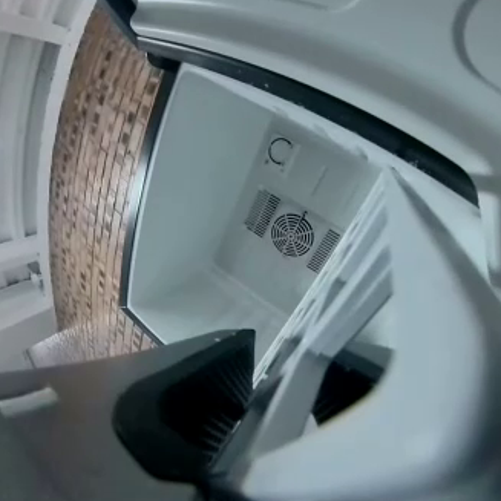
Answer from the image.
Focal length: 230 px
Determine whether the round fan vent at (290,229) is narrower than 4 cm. No.
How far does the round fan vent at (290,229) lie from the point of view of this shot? About 419 mm.
